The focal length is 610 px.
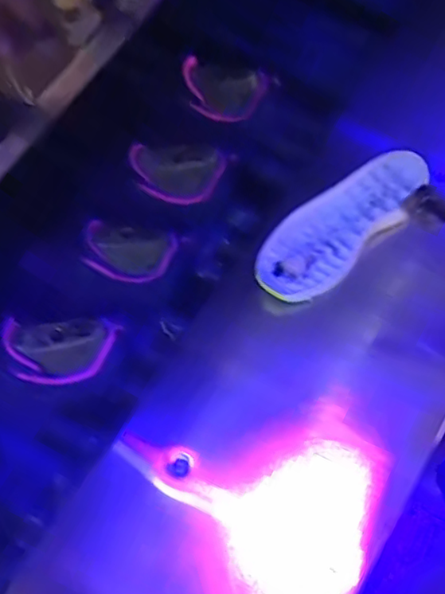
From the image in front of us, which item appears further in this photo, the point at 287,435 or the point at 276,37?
the point at 287,435

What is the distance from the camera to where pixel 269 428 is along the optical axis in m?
1.039

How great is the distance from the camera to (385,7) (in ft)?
2.715

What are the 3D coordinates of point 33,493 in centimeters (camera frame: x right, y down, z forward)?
(-17.1, 18.2, 57.2)

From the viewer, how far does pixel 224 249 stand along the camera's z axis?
66.3 centimetres

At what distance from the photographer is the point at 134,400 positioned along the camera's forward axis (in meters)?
0.600

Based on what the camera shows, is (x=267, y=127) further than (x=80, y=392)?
Yes

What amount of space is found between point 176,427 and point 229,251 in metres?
0.437

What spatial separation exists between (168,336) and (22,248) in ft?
0.614

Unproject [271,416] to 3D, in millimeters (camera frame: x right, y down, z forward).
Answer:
(87, 207, 1034)

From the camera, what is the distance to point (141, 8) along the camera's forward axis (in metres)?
0.763

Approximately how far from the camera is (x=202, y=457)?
3.350ft

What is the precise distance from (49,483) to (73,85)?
20.39 inches

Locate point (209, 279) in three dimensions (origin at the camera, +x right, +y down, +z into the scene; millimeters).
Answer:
(-10, -16, 651)

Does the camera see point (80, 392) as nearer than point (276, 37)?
Yes

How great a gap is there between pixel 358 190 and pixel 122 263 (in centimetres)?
24.1

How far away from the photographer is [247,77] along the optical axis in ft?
2.128

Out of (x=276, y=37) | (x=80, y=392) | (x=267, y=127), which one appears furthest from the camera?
(x=276, y=37)

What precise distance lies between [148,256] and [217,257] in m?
0.090

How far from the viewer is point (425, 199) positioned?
440 mm

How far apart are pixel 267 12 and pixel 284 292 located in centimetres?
45.0

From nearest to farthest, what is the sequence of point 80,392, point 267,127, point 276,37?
point 80,392 < point 267,127 < point 276,37

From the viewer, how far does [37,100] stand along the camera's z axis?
856 mm
